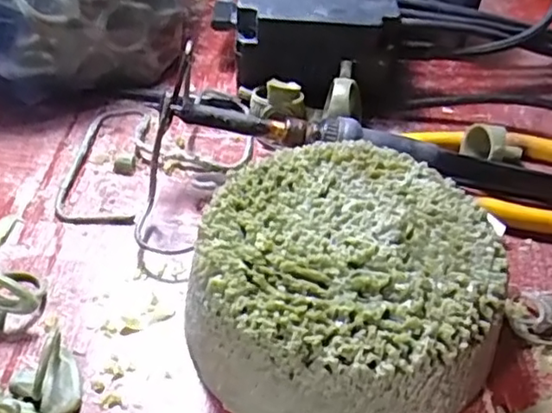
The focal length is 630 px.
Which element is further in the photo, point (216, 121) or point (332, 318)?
point (216, 121)

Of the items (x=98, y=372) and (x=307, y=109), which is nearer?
(x=98, y=372)

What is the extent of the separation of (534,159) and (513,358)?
12.0 cm

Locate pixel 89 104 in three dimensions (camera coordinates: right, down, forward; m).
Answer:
(-0.094, -0.051, 0.322)

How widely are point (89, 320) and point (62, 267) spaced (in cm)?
2.8

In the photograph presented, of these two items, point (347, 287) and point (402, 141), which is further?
point (402, 141)

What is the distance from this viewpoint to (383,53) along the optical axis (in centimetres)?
30.9

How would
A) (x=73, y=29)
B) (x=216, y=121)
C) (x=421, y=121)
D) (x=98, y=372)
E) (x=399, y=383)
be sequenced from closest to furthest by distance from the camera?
(x=399, y=383)
(x=98, y=372)
(x=216, y=121)
(x=73, y=29)
(x=421, y=121)

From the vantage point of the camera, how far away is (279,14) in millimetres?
295

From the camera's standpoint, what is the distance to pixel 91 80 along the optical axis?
12.45 inches

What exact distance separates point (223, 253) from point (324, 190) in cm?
4.4

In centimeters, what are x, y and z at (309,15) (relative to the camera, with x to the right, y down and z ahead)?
(1.6, -9.0, 29.9)

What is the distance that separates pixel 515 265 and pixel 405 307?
97 mm

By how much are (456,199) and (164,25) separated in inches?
7.17

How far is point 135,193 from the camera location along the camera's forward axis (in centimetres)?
27.7

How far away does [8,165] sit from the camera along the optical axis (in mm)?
285

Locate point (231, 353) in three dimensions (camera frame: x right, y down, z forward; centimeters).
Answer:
(-1.3, 4.5, 19.1)

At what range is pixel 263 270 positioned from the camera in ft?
0.628

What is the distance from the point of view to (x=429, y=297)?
18.8cm

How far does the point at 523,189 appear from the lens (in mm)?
274

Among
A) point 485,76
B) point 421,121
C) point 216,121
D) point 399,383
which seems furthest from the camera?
point 485,76

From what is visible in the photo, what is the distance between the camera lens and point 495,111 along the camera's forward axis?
33.1cm

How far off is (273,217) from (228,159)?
0.096 meters
